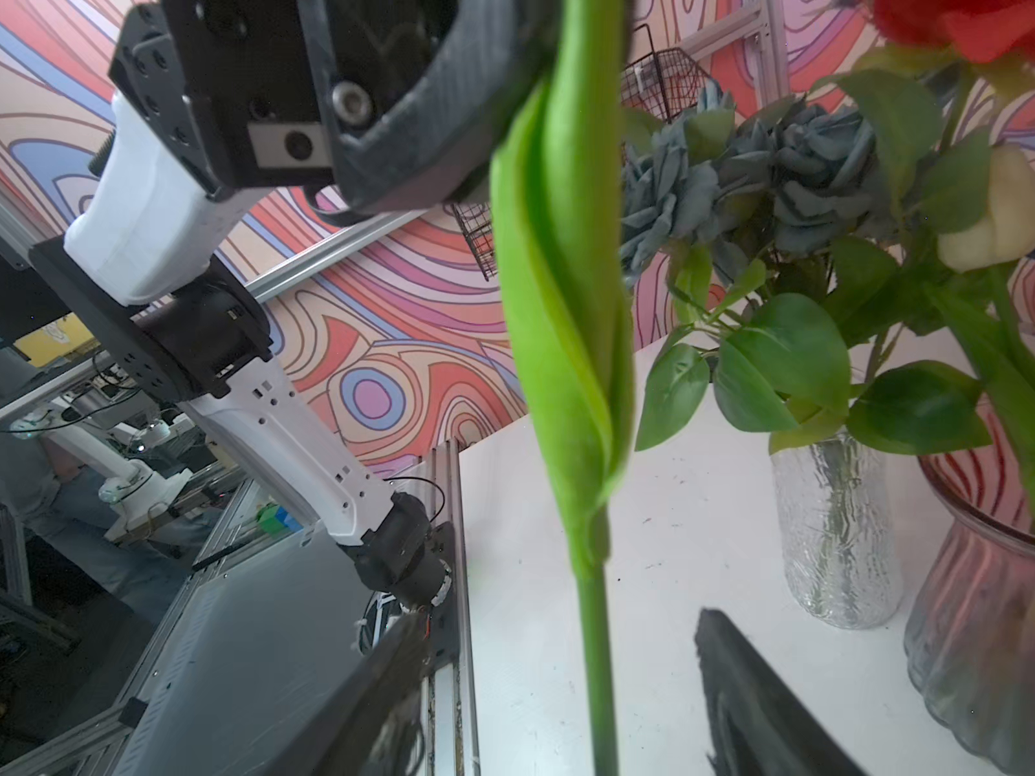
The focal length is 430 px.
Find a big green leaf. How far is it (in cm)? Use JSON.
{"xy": [915, 413], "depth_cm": 21.1}
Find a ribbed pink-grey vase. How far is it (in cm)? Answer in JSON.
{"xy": [1026, 642], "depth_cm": 22.0}
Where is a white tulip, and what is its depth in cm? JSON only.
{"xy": [1013, 224], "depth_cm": 17.1}
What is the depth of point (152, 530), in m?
1.054
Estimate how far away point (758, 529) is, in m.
0.448
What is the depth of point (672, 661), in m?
0.388
